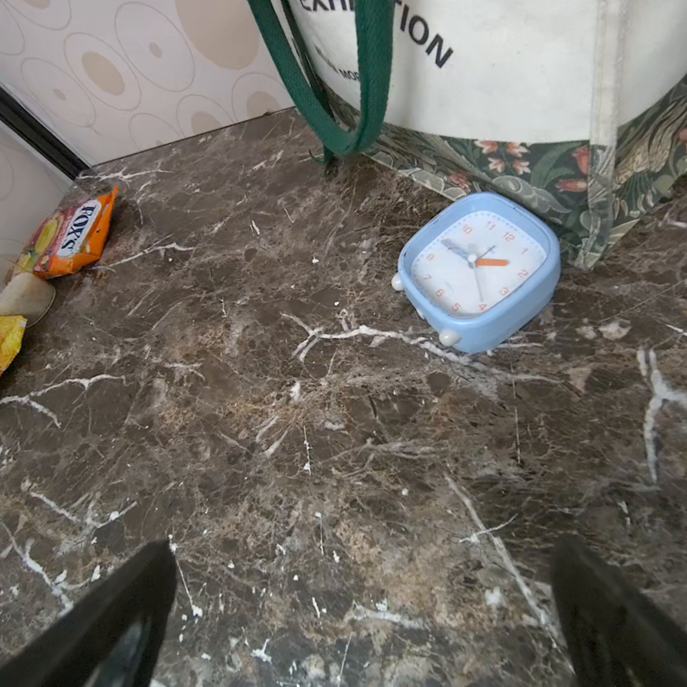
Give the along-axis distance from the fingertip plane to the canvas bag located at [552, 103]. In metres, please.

About 0.156 m, forward only.

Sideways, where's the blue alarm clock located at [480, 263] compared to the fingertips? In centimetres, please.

7.6 cm to the right, approximately.

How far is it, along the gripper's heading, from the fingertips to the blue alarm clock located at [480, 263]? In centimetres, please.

The blue alarm clock located at [480, 263] is 18.6 cm ahead.

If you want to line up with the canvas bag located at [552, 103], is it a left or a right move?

Confirmed: right.

